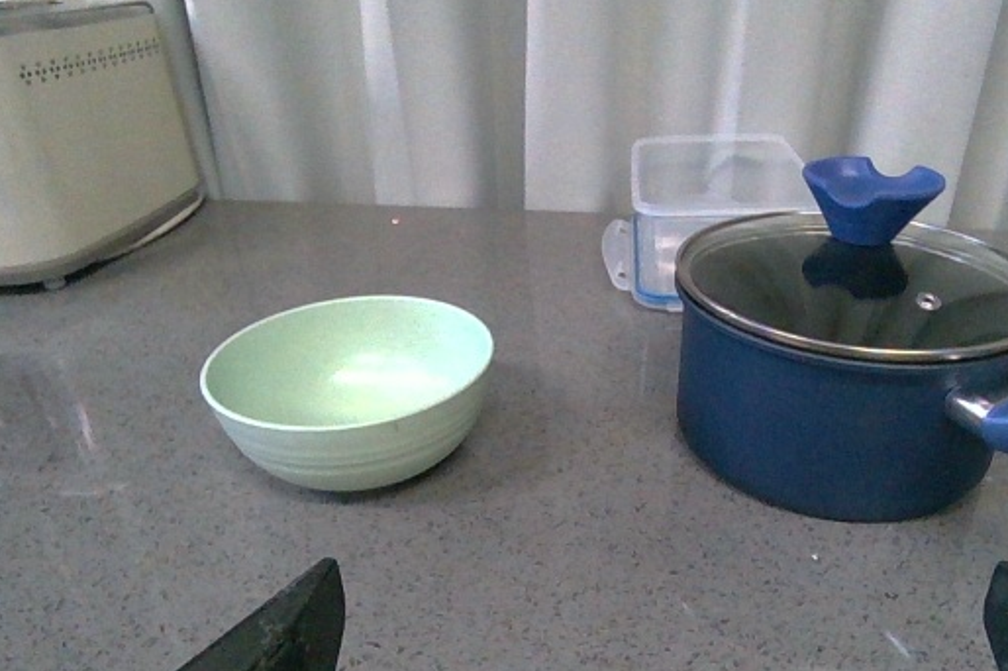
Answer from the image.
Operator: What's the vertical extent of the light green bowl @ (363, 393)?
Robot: Its top is 0.055 m up.
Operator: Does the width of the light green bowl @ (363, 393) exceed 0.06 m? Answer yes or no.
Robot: yes
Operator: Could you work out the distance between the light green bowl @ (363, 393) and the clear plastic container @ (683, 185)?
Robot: ~0.409 m
